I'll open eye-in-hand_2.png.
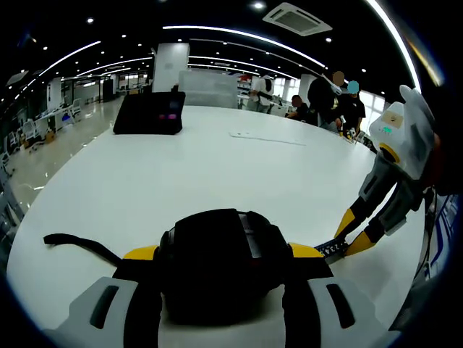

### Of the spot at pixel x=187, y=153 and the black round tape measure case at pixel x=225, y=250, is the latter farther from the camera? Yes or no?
No.

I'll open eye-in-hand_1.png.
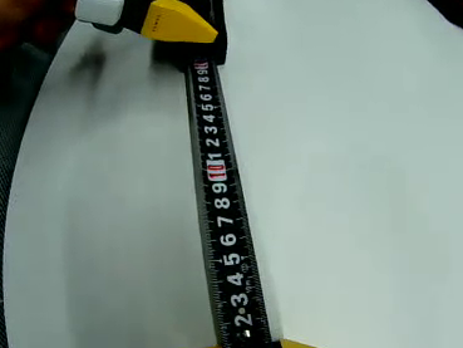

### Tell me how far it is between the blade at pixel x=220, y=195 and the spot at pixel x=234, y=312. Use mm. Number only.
55

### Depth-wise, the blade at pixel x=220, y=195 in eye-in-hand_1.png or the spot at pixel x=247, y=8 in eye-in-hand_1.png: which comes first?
blade at pixel x=220, y=195 in eye-in-hand_1.png

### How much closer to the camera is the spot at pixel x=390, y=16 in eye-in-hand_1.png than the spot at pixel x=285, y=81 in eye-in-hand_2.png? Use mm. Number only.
4815

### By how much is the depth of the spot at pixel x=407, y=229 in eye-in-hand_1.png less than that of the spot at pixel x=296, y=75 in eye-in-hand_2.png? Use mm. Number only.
4755

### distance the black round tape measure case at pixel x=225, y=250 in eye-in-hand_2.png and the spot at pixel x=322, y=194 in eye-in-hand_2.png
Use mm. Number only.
278

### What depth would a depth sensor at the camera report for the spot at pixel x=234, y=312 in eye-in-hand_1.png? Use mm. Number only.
101

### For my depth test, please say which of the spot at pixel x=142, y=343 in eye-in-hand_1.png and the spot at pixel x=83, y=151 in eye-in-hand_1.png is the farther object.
spot at pixel x=83, y=151 in eye-in-hand_1.png

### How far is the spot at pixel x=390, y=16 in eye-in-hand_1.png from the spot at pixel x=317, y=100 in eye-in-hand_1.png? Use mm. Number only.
194

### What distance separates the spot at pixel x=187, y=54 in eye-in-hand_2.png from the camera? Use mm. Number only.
3424

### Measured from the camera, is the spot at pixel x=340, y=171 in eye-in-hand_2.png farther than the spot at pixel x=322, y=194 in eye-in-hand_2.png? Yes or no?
Yes.

